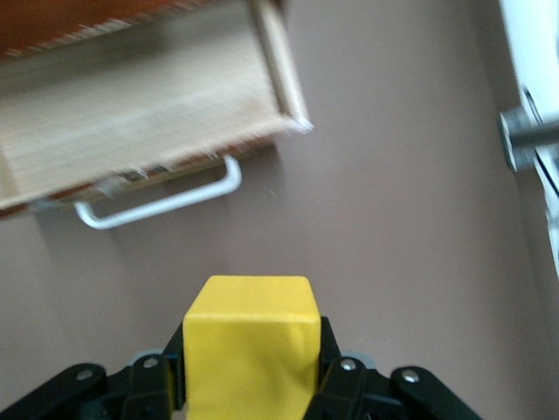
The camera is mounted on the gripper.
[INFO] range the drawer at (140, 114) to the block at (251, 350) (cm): 31.8
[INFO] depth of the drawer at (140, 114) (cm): 36.1
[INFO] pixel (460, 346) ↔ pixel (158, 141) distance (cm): 54.9
